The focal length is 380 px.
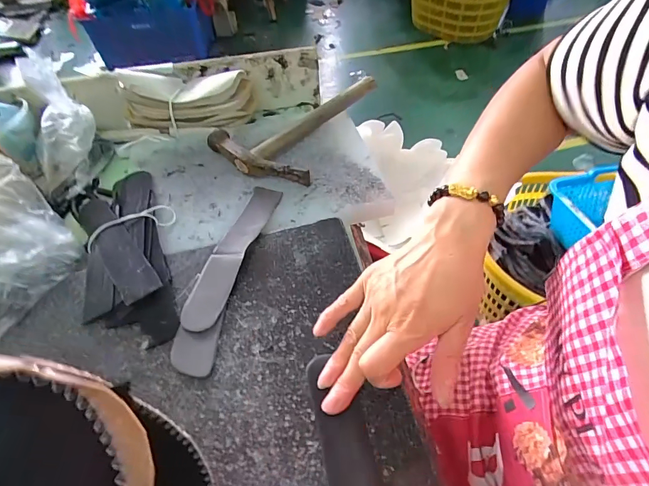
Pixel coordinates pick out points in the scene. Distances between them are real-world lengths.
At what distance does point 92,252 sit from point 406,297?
31.6 cm

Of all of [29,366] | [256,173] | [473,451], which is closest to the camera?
[29,366]

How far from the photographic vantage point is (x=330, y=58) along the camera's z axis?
2.11m

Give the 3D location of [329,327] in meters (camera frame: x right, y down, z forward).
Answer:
(0.004, 0.067, 0.301)

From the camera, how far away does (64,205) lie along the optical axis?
45.8 centimetres

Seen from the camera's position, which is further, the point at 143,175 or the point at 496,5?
the point at 496,5

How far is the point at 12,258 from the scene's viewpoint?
0.35 m

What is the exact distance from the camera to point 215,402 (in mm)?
293

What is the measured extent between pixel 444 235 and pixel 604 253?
99mm

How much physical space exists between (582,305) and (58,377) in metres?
0.26

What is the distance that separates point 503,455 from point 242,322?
9.84 inches

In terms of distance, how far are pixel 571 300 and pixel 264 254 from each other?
10.16 inches

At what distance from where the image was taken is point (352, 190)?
432 millimetres

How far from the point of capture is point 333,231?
0.39 meters

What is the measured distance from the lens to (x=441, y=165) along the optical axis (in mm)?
805

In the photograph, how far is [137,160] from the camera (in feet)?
1.59

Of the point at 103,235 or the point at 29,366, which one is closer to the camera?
the point at 29,366

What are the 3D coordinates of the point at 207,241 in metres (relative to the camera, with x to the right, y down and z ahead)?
(-0.122, -0.002, 0.394)

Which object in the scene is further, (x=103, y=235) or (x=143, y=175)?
(x=143, y=175)

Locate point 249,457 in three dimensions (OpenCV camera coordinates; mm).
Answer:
(-53, 153, 269)

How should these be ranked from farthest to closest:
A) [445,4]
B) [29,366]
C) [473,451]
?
[445,4]
[473,451]
[29,366]

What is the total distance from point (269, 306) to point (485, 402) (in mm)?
225

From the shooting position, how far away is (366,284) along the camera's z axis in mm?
296
